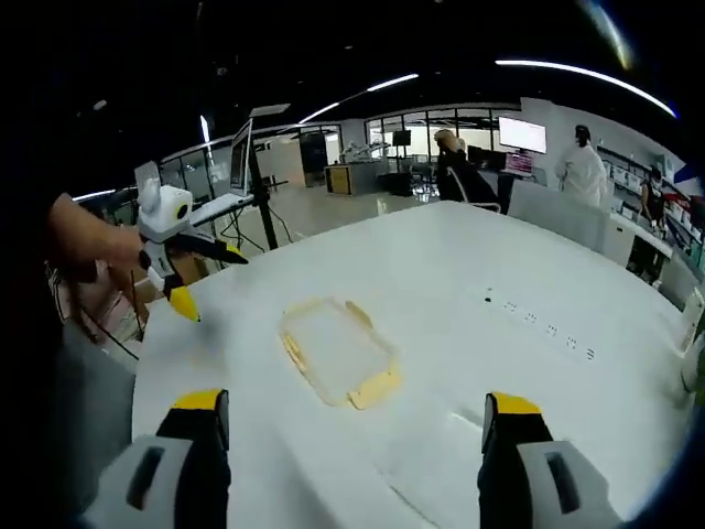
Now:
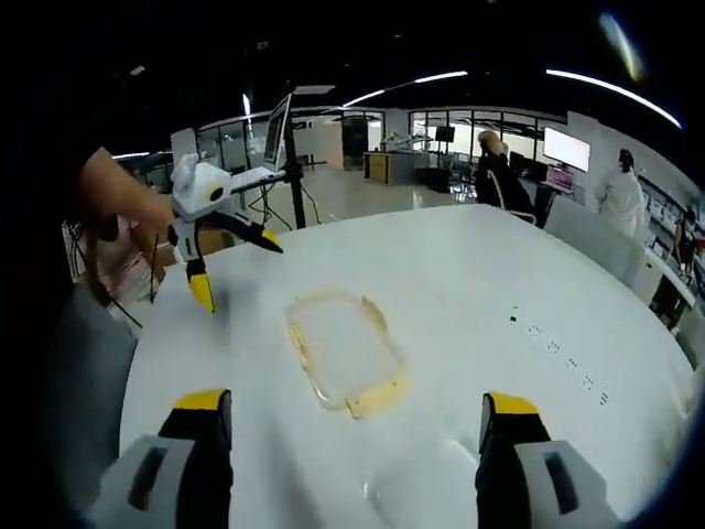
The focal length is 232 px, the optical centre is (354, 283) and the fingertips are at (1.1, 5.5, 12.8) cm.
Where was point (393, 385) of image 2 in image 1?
[388, 374]
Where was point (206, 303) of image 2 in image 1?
[190, 315]
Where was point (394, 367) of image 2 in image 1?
[385, 359]
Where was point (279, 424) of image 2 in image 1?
[285, 430]
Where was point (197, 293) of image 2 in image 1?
[180, 306]
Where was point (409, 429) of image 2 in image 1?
[410, 411]
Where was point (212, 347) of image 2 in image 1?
[209, 369]
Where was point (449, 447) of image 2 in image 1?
[450, 422]
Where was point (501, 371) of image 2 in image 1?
[485, 350]
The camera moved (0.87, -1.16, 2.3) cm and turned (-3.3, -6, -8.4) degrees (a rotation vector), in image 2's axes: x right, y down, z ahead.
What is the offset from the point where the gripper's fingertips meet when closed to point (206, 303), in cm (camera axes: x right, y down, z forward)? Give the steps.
In image 1: (190, 315)
Lens distortion: too large to triangulate
Depth by eye ≈ 23.6 cm
Right of the camera ≈ -17.7 cm
Down from the camera ≈ 2.4 cm
Offset = (right, down, depth) - fingertips = (-17.7, 2.4, 23.6) - (1.1, 5.5, 12.8) = (-18.8, -3.1, 10.8) cm
Would the fingertips close on that exact spot? no
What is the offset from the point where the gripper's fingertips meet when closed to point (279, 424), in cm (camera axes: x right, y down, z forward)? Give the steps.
In image 1: (285, 430)
Lens distortion: too large to triangulate
Depth by eye ≈ 18.9 cm
Right of the camera ≈ -7.4 cm
Down from the camera ≈ 13.9 cm
Offset = (right, down, depth) - fingertips = (-7.4, 13.9, 18.9) - (1.1, 5.5, 12.8) = (-8.5, 8.4, 6.1) cm
Would the fingertips close on that exact spot? no
